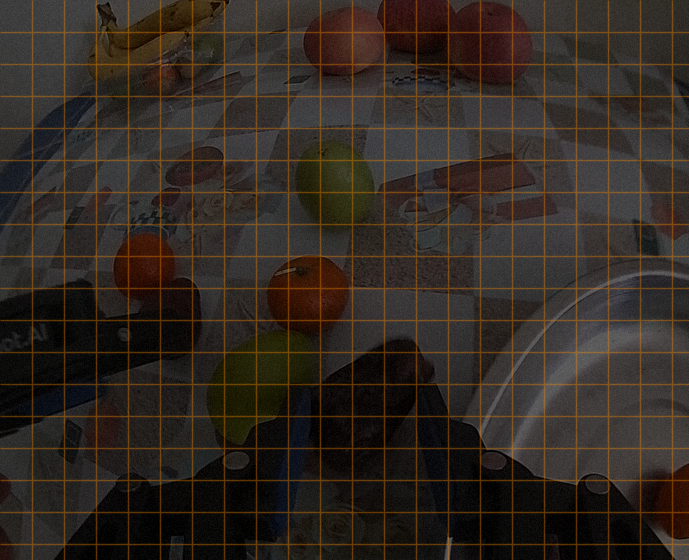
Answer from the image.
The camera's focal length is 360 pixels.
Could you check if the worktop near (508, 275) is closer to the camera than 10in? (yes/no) yes
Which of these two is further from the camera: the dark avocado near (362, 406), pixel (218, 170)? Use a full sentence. Looking at the dark avocado near (362, 406) and pixel (218, 170), the one further back is pixel (218, 170).
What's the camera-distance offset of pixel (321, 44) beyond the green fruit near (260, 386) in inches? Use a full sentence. The front-to-back separation from the green fruit near (260, 386) back to pixel (321, 44) is 5.2in.
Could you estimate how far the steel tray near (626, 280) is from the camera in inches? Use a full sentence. Looking through the camera, the steel tray near (626, 280) is about 4.9in away.
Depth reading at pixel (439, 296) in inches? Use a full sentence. The estimated depth of pixel (439, 296) from the camera is 6.7in.
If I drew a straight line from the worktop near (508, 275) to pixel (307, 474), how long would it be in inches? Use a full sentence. In the real scene, the worktop near (508, 275) and pixel (307, 474) are separated by 5.3in, point to point.
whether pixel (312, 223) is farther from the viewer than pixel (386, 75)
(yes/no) no
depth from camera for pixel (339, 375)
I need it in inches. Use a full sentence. From the lens, pixel (339, 375) is about 5.2in away.
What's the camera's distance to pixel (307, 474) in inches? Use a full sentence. From the viewpoint of this photo, pixel (307, 474) is 5.4in away.
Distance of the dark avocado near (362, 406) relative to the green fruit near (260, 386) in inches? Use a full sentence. The distance of the green fruit near (260, 386) from the dark avocado near (362, 406) is about 1.5in.
